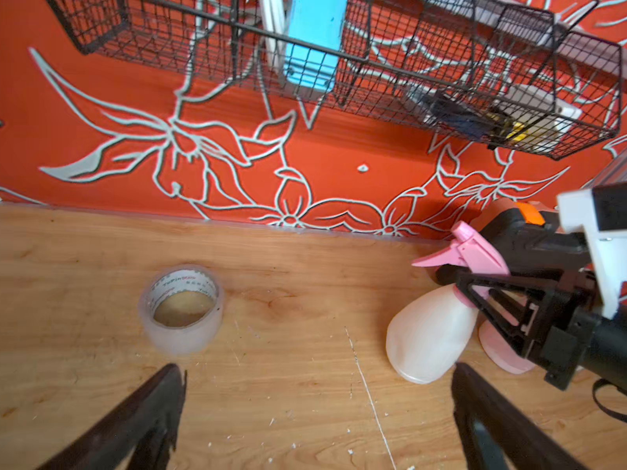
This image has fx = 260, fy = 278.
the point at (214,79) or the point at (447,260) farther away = the point at (214,79)
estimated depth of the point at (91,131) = 36 centimetres
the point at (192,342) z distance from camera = 32 centimetres
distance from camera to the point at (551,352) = 21 centimetres
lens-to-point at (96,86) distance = 33 centimetres
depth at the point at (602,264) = 21 centimetres
